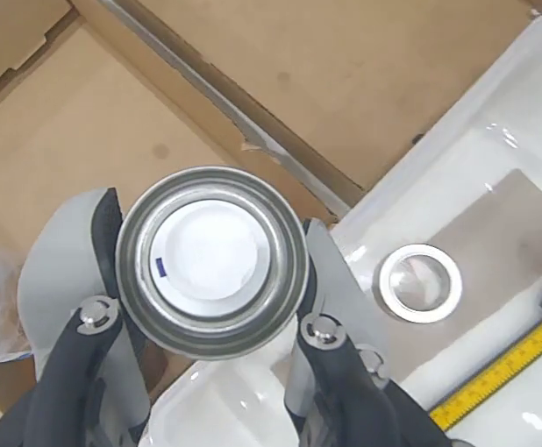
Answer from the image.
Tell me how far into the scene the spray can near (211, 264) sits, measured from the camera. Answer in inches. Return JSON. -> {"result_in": 3.9}
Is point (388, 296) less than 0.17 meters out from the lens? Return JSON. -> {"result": false}
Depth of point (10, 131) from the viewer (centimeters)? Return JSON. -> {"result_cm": 32.2}
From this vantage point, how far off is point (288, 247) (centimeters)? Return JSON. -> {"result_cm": 10.5}
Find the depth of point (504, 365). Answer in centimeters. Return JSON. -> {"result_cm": 27.2}
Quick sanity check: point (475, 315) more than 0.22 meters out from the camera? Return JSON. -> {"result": true}
